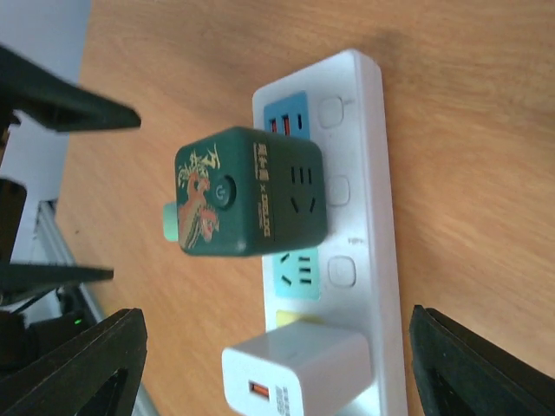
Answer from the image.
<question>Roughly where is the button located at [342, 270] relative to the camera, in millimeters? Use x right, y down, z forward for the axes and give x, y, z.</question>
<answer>34, 34, 175</answer>
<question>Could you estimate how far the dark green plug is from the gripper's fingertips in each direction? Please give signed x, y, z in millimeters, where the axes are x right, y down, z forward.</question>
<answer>-10, -40, 46</answer>
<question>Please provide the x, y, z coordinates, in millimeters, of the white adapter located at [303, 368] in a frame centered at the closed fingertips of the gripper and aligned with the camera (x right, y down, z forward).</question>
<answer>11, 30, 37</answer>
